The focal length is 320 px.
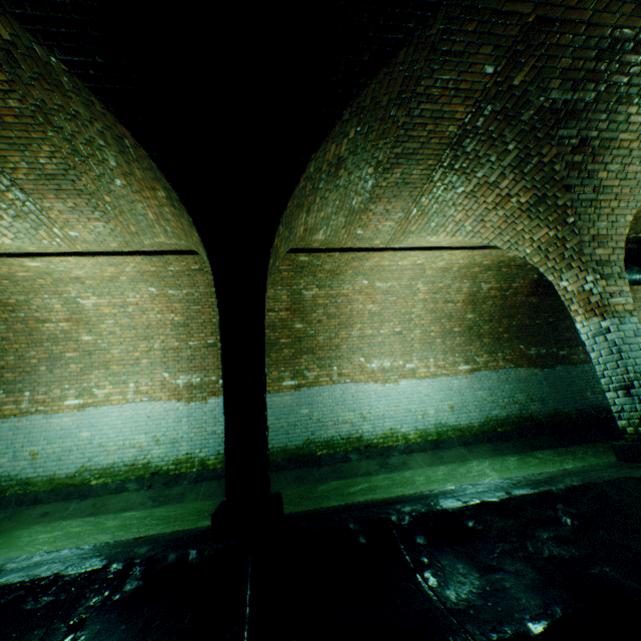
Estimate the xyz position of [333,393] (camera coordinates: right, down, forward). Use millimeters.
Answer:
(328, 1905, 8406)

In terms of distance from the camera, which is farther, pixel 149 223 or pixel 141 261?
pixel 141 261

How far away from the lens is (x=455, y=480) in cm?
662

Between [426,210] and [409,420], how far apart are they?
5384mm

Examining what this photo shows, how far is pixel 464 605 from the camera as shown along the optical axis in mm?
2047

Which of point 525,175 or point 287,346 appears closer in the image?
point 525,175

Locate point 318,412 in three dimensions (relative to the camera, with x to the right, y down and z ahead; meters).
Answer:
(-0.04, 2.35, 8.20)

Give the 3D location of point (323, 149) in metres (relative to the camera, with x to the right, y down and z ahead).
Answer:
(0.03, -1.96, 3.67)

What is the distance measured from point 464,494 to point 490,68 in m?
4.66

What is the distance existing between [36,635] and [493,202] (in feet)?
22.0

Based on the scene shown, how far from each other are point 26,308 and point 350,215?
7.28 meters

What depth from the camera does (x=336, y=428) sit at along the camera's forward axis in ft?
26.7

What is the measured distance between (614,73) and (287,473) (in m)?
8.39

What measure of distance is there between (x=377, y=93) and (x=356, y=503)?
4.54 metres

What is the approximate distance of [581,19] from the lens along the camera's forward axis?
3076 mm

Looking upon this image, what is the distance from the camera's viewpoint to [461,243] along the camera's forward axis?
7078 mm

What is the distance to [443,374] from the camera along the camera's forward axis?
9.04 metres

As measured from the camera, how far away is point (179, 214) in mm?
4008

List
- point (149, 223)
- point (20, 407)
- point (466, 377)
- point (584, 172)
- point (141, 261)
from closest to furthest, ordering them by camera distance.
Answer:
point (584, 172) → point (149, 223) → point (141, 261) → point (20, 407) → point (466, 377)

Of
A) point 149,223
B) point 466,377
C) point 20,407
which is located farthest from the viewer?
point 466,377

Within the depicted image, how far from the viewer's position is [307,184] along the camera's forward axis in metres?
3.98

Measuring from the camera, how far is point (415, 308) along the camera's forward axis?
891 cm

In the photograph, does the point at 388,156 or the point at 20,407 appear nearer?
the point at 388,156
